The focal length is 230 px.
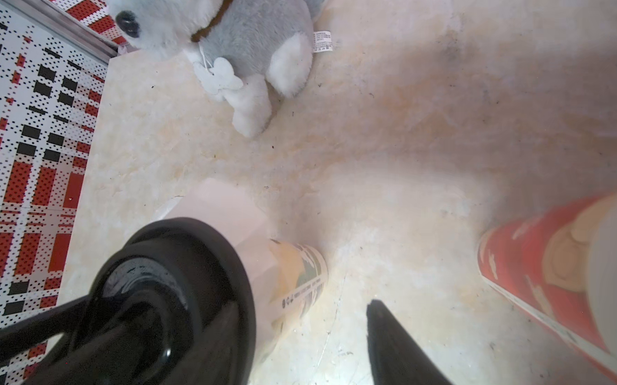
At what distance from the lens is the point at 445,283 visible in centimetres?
21.9

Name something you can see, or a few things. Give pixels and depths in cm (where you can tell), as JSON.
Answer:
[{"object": "lid", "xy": [181, 273], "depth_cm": 8.5}, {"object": "cup", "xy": [297, 273]}]

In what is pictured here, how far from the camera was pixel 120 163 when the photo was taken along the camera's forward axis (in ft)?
1.303

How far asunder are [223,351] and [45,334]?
0.083m

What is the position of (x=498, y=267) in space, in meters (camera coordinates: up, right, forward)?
(-0.046, 0.125, 0.159)

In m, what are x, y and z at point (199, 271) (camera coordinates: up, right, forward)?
(-0.029, -0.042, 0.089)

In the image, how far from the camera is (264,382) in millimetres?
259

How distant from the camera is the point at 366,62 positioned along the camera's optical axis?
27.7 cm

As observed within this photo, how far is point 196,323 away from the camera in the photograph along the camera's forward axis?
0.082 meters

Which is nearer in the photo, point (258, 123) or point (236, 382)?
point (236, 382)

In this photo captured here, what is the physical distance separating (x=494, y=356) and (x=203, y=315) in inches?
9.50

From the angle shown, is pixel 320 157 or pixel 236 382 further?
pixel 320 157

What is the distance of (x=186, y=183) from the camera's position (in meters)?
0.338

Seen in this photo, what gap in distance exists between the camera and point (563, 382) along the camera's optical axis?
18.6 cm

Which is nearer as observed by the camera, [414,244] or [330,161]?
[414,244]

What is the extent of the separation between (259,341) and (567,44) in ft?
1.100

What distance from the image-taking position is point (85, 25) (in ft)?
1.472

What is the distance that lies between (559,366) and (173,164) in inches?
18.32
